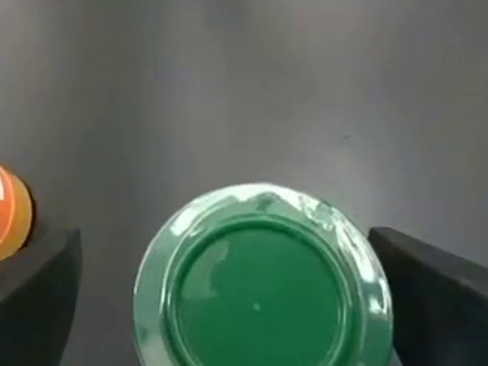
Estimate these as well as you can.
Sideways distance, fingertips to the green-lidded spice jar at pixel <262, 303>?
Right 0.4 centimetres.
